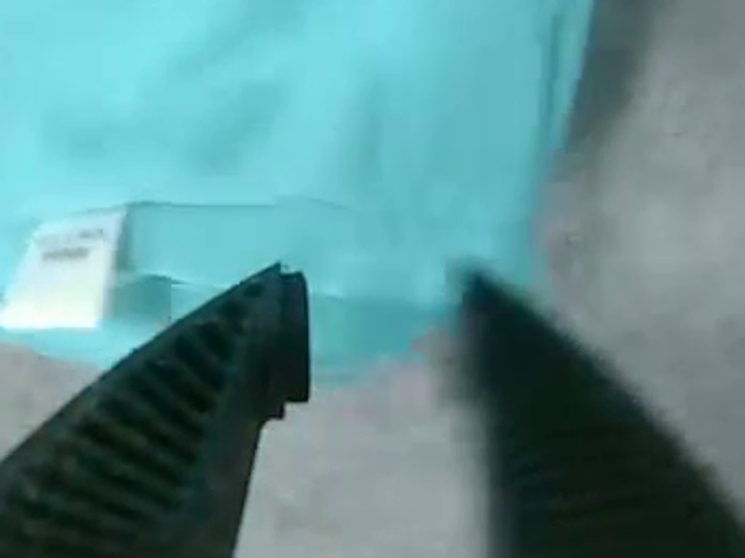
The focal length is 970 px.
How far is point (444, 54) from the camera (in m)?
0.15
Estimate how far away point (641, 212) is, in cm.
17.4
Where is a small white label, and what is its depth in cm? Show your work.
Position in the image: (61, 287)
Opposite edges: (49, 328), (69, 218)
Apparent size = sqrt((69 - 49)^2 + (328 - 218)^2) = 112 px
Physical size ≈ 2.0 cm
Distance from the camera = focal length * physical size / apparent size = 970 * 2.0 / 112 = 17.3 cm
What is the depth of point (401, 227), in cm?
16.3
